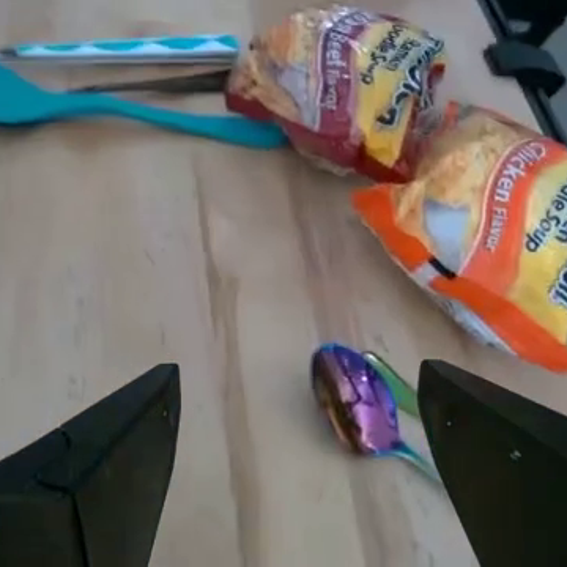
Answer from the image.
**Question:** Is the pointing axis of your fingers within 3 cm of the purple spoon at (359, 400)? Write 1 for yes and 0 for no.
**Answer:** 0

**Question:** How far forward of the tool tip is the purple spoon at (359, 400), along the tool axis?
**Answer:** About 7.7 cm, forward only.

